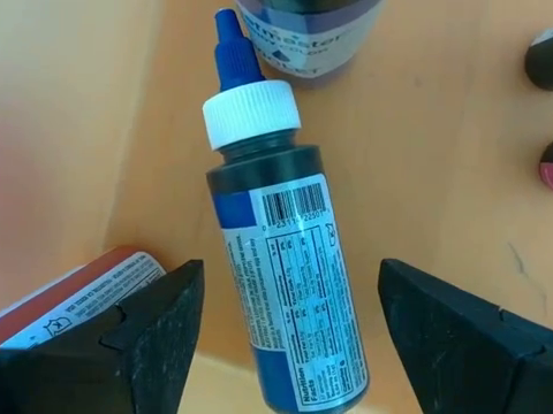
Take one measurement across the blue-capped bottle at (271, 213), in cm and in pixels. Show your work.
Actual span ≈ 2.9 cm
Edges: (221, 226), (330, 199)
Span in the image = √((330 - 221)² + (226 - 199)²) = 112 px
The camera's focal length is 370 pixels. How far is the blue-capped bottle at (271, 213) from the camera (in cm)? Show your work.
Distance from the camera = focal length · actual span / span in the image = 370 · 2.9 / 112 = 9.6 cm
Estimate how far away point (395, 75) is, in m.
0.121
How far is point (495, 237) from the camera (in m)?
0.123
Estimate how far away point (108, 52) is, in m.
0.132
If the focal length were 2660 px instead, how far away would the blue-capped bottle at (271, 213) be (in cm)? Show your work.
Distance from the camera = focal length · actual span / span in the image = 2660 · 2.9 / 112 = 68.9 cm
